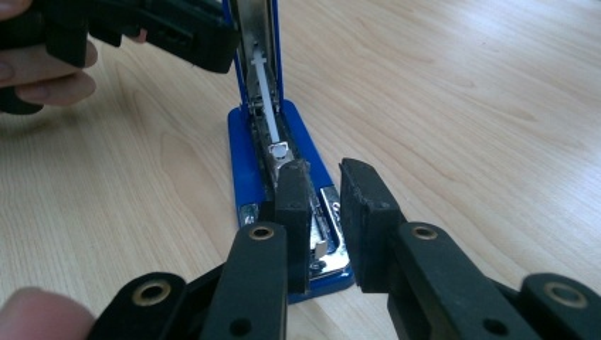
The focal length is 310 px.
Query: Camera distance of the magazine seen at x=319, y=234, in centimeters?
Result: ~14.4 cm.
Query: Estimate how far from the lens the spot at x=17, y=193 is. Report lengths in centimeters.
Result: ~19.0 cm.
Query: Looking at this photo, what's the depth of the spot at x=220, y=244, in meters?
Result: ~0.167 m.
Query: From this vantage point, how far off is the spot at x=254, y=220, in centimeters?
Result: ~16.0 cm.
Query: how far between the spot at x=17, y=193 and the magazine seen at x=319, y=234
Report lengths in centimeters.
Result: ~19.1 cm.
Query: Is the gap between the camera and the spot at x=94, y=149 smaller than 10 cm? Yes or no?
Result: No.
